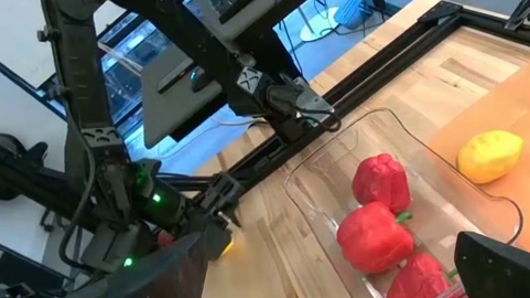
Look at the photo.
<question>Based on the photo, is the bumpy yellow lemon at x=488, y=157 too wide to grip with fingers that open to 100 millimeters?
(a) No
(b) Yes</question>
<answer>(a)</answer>
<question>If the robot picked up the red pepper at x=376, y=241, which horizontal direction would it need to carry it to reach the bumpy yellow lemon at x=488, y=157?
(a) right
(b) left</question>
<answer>(a)</answer>
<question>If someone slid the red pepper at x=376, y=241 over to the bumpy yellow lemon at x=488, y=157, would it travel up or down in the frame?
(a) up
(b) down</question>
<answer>(a)</answer>
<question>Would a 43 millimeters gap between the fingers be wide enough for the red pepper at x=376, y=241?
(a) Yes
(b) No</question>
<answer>(b)</answer>
